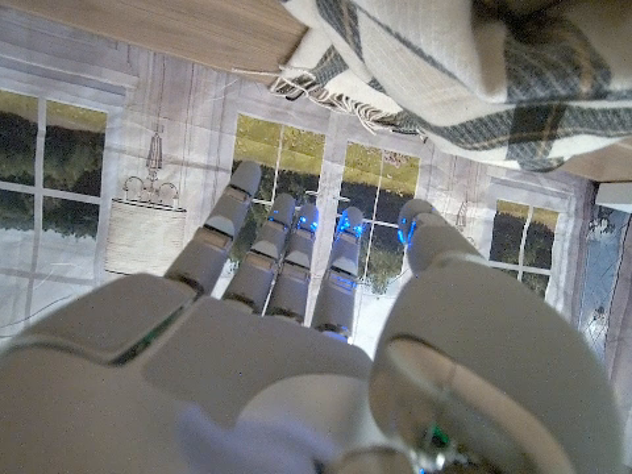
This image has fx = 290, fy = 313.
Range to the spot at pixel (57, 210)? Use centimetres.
Approx. 45.2 cm
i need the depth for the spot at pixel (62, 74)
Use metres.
Approx. 0.434 m
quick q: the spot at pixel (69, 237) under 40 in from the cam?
Yes
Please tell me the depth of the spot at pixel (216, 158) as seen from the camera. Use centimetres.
Approx. 49.1 cm
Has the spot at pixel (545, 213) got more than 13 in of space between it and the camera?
Yes
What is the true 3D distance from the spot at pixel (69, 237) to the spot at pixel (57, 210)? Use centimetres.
Approx. 4.2 cm
